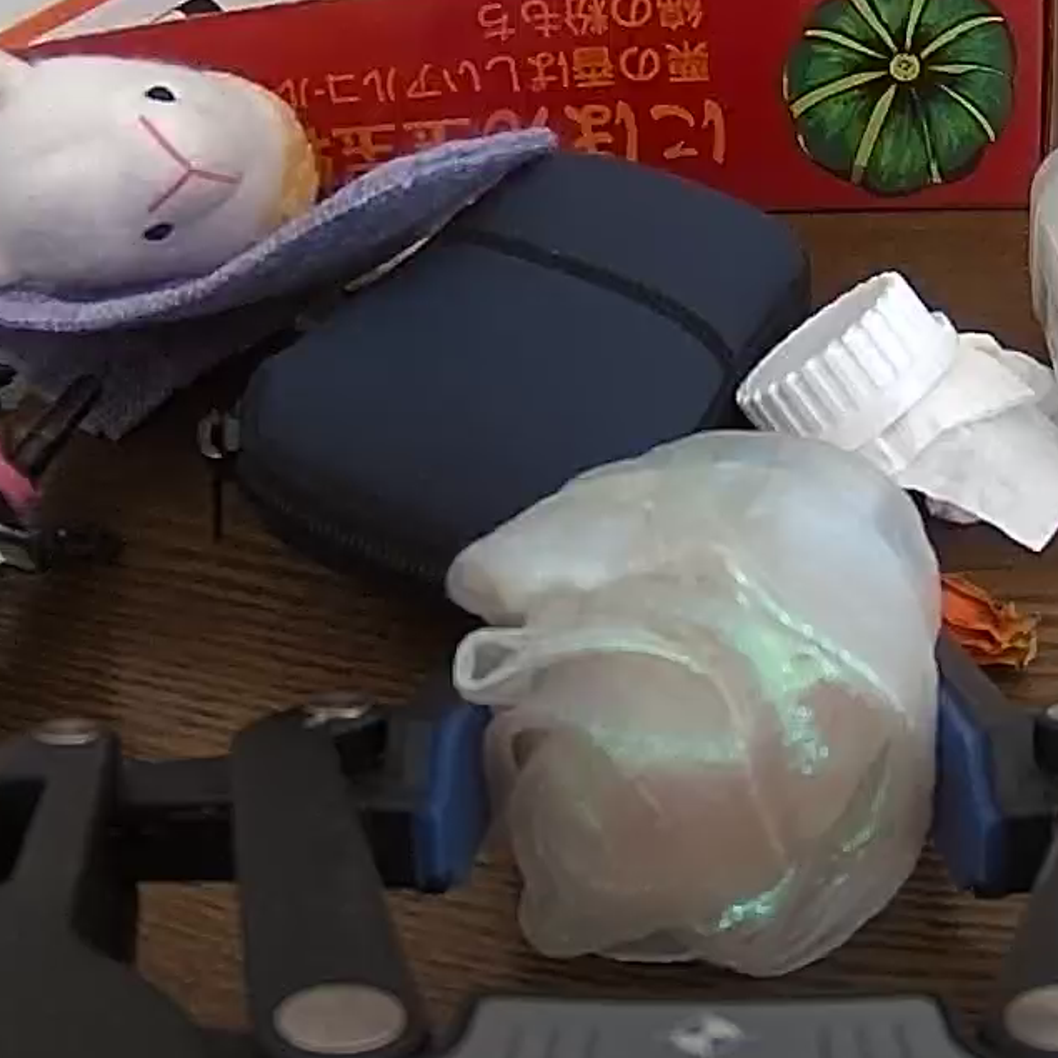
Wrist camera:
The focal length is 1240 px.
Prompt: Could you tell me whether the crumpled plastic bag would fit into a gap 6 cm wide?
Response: Yes

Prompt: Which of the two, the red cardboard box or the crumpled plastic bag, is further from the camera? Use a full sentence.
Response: Between the red cardboard box and the crumpled plastic bag, the one lying at greater depth is the red cardboard box.

